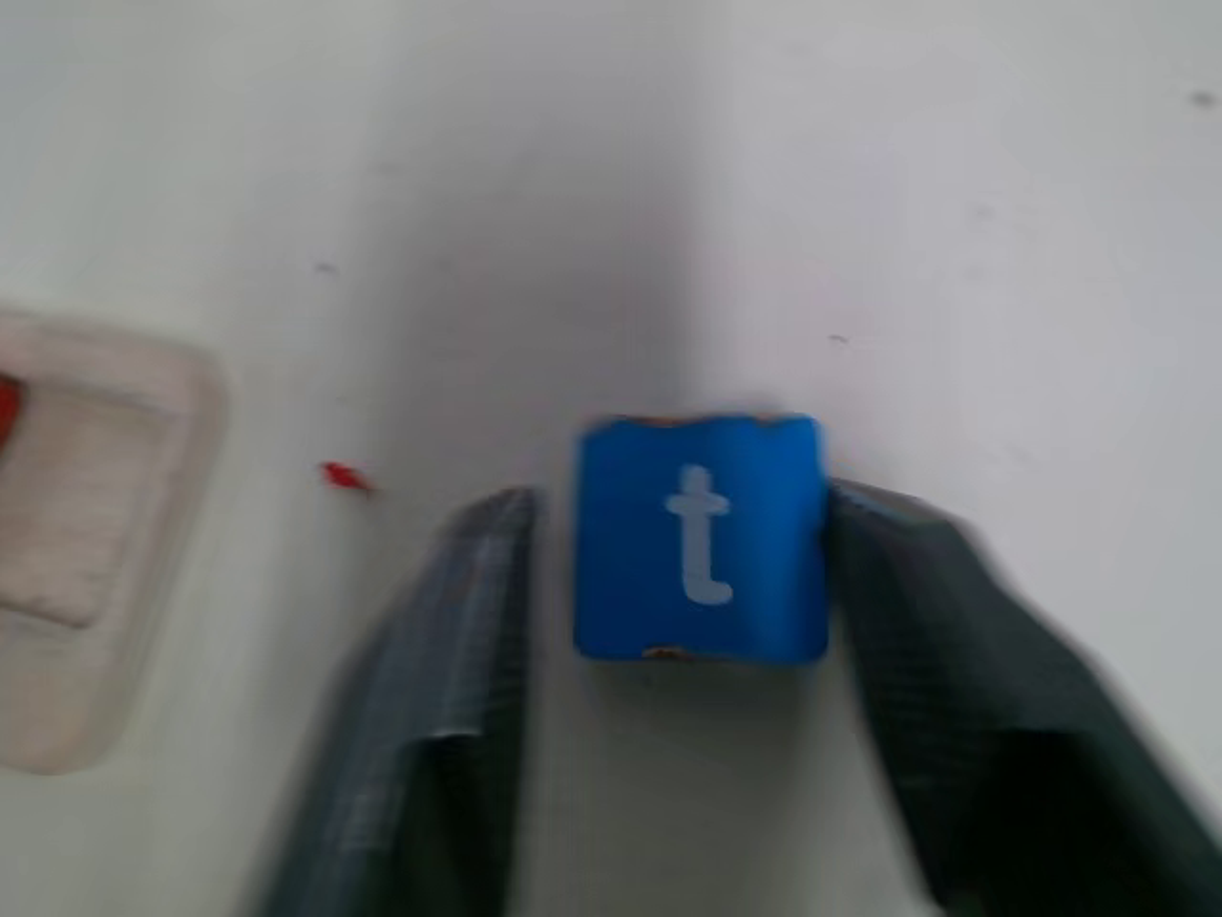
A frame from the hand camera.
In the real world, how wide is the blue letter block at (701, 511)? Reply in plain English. The blue letter block at (701, 511) is roughly 3.1 centimetres across.
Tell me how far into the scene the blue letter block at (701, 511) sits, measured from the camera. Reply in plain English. The distance between the lens and the blue letter block at (701, 511) is 9.5 centimetres.
